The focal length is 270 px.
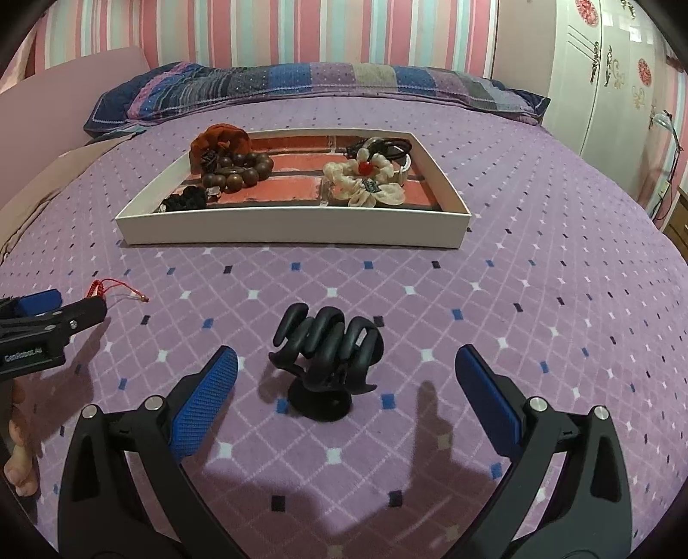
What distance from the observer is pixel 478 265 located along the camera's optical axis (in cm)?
20.3

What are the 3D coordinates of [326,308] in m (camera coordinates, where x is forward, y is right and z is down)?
(0.111, -0.007, 0.015)

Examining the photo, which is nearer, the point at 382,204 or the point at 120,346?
the point at 120,346

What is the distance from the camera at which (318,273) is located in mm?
191

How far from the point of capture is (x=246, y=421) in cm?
11.3

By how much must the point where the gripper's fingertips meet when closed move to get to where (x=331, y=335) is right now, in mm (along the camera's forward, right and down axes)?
(-27, -6, -12)

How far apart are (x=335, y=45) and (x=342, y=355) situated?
5.677ft

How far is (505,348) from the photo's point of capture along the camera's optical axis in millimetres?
143

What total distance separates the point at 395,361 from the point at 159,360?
0.144 m

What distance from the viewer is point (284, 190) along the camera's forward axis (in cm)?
28.0

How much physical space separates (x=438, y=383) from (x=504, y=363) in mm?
47

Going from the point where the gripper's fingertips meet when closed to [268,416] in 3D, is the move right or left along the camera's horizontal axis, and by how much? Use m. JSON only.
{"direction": "left", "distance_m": 0.039}

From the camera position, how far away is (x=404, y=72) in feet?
2.729

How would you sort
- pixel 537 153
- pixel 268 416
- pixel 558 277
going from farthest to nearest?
pixel 537 153, pixel 558 277, pixel 268 416

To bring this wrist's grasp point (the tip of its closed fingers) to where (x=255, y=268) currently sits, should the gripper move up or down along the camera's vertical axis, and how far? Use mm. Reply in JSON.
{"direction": "up", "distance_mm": 40}

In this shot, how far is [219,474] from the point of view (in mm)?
91

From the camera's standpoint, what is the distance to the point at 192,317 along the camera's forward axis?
157mm

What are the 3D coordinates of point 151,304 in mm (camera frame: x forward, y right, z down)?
(161, -144, 23)

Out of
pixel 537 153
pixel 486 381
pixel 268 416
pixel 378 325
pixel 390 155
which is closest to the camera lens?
pixel 486 381

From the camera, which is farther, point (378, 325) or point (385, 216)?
point (385, 216)

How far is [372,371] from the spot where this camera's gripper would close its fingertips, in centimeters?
2.4

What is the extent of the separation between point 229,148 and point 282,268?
0.249m

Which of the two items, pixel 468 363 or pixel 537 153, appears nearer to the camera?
pixel 468 363

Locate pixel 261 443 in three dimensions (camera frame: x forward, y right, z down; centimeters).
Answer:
(10.6, -4.0, 8.3)

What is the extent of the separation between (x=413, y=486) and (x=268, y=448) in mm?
72

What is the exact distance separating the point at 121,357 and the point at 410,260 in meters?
0.227

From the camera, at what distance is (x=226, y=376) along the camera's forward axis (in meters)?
0.099
